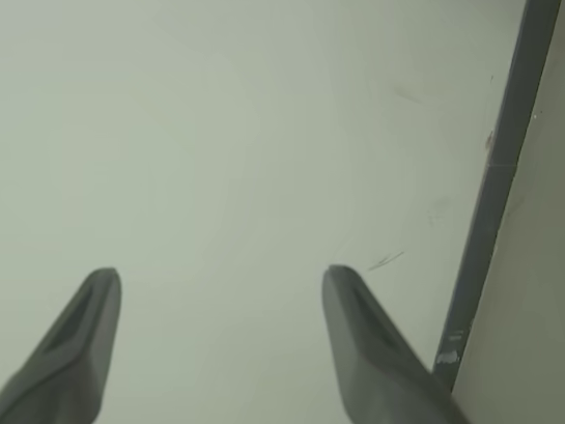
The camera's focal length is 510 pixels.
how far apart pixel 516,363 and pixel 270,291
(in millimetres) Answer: Straight line: 367 mm.
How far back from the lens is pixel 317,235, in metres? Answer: 0.786 m or so.
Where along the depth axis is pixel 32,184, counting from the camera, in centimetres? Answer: 66.5 cm from the camera.
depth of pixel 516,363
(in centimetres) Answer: Looks like 77.1 cm.
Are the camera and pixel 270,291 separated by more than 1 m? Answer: No.
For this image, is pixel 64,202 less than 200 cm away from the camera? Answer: Yes.
